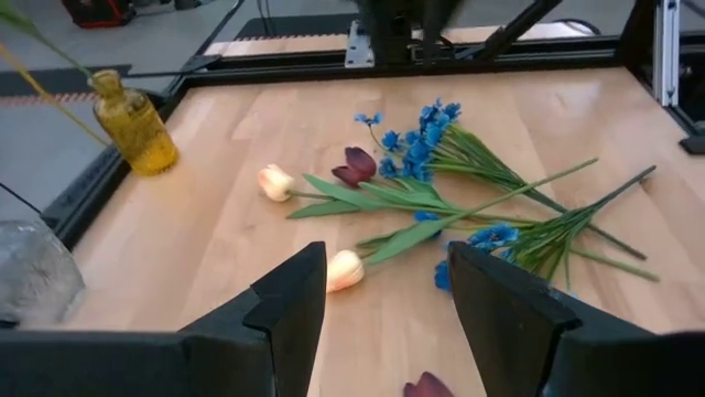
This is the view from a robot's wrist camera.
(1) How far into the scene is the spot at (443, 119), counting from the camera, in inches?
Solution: 17.2 inches
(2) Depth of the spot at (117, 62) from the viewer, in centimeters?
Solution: 279.2 centimeters
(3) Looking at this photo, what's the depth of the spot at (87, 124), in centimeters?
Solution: 219.8 centimeters
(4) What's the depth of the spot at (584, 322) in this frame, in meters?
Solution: 0.060 meters
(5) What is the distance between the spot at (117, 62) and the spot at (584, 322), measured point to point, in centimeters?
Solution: 352.2 centimeters
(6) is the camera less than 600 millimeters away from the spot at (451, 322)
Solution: Yes
